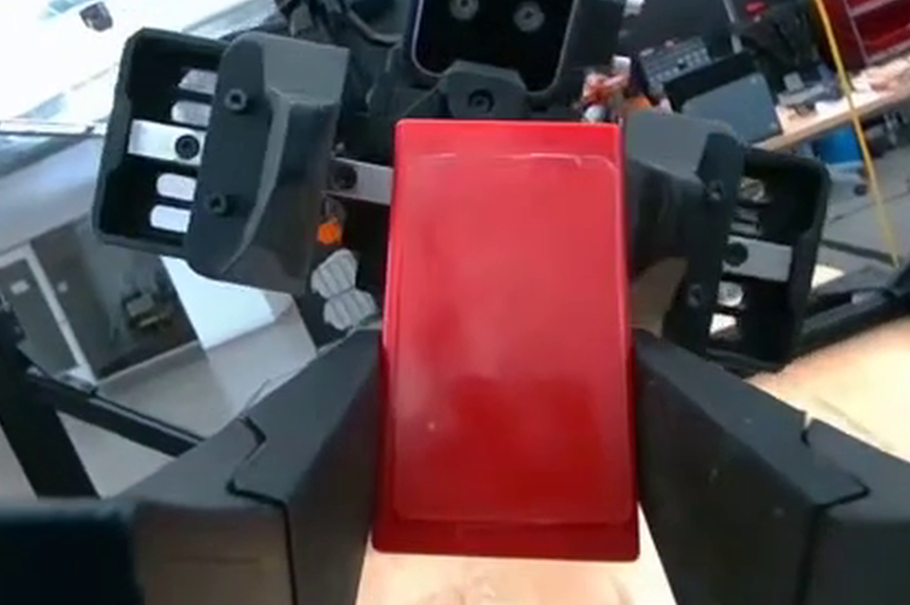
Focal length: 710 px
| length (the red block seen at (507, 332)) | 6.0 cm |
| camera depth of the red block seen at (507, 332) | 9.8 cm |
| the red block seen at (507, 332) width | 3.4 cm |
